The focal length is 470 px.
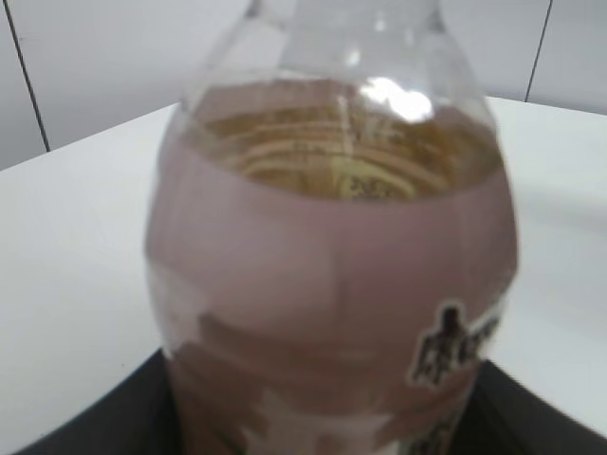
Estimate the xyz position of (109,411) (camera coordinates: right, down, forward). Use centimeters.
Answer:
(-3.2, 3.3, 7.7)

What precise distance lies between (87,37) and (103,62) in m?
0.030

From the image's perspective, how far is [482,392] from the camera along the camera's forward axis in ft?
0.268

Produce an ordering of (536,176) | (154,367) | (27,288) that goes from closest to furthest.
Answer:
(154,367) < (27,288) < (536,176)

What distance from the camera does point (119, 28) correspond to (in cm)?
50.6

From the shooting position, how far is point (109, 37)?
1.641ft

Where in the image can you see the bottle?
[331, 265]

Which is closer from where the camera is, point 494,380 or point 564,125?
point 494,380

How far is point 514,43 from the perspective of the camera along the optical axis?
55.0cm

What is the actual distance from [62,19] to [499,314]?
462 mm

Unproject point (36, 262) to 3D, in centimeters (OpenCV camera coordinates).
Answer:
(-16.8, 3.2, 29.7)

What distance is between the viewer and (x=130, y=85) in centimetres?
54.0

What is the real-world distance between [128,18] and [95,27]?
4.1cm

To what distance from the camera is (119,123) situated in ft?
1.784

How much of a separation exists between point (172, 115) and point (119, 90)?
8.8cm

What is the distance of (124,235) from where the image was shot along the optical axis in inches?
12.71

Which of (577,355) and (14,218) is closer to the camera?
(577,355)

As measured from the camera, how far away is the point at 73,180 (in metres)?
0.389
